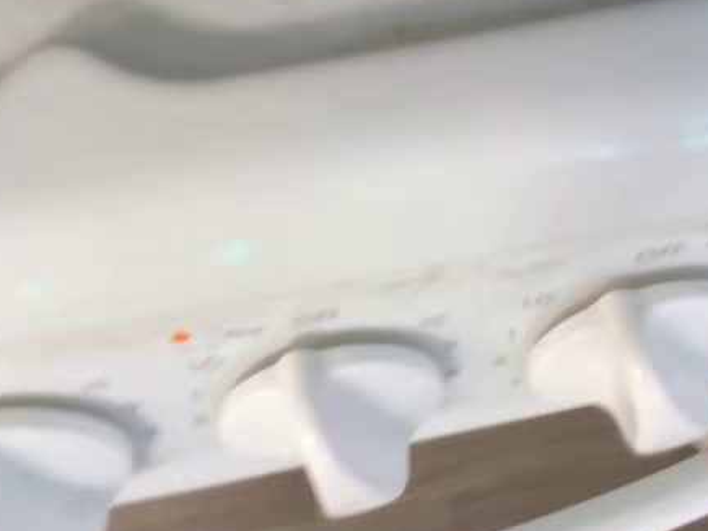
From the viewpoint of this photo, point (192, 351) is 19.2 cm away.
Depth comparison of point (168, 526) and point (256, 280): the farther is point (168, 526).
Relative to the camera, point (345, 170) sits at a depth of 16.2 cm.
From point (192, 351) to point (345, 170) it is 5.4 cm.
Along the optical axis, point (181, 419) is offset behind point (18, 17) by 4.5 cm.
In this image, the depth of point (248, 326) is roughly 18.9 cm.
Measured in 3D, the distance from point (168, 526) to point (256, 280) is 92.7 cm.
